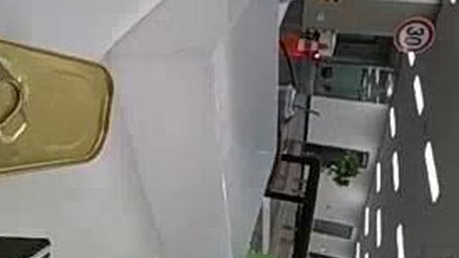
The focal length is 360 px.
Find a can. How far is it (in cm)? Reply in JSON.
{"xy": [25, 109], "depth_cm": 15.8}
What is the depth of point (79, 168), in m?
0.270
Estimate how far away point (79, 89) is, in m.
0.189
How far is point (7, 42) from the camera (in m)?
0.144
